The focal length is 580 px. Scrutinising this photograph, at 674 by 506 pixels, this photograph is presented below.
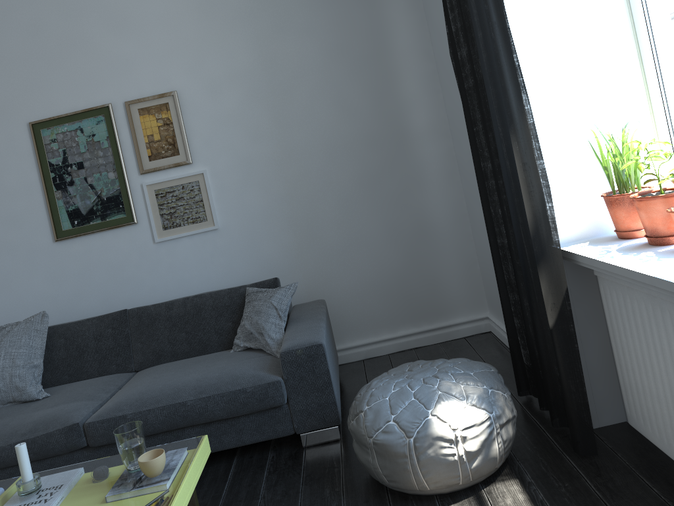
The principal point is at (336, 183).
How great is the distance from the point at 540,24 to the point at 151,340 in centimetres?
274

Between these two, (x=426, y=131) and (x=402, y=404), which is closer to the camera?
(x=402, y=404)

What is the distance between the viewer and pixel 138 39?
388 centimetres

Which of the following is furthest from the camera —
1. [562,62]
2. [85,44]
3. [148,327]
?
[85,44]

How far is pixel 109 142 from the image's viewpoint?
3.88 meters

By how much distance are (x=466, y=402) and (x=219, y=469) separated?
131 cm

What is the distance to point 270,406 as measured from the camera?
273 cm

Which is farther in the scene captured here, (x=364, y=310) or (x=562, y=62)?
(x=364, y=310)

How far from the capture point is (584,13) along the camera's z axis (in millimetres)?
2368

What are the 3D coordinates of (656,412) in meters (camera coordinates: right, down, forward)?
(1.05, 0.75, 1.91)

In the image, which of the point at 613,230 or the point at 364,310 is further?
the point at 364,310

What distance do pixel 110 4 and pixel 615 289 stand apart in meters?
3.48

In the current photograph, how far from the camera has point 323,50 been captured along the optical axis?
390 cm

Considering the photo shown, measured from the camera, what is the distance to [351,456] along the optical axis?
2590 mm

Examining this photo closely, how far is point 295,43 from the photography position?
390 cm

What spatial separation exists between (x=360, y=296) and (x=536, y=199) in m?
1.98

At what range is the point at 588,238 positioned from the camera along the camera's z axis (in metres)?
2.36

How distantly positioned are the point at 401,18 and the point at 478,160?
5.13ft

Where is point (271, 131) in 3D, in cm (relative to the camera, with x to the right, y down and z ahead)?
(-44, -35, 390)

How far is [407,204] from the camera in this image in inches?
154

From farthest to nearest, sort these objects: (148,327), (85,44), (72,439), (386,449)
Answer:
(85,44), (148,327), (72,439), (386,449)

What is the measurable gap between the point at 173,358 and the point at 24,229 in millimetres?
1408

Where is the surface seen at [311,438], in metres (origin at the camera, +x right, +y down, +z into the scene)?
(-0.12, 1.22, 2.77)
